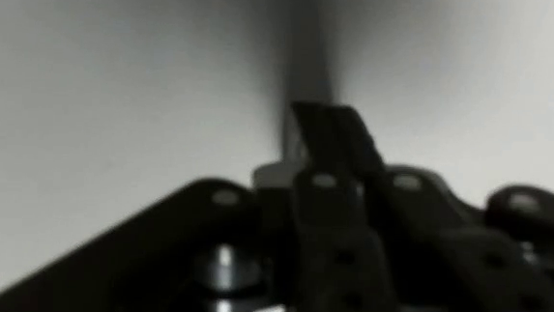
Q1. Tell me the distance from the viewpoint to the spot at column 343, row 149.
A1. 144 mm

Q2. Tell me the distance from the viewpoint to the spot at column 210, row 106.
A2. 186 mm

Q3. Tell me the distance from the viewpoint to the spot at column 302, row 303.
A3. 92 mm

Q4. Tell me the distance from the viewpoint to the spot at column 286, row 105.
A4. 188 mm

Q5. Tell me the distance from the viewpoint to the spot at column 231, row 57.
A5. 186 mm

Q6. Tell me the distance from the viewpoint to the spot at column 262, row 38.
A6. 186 mm

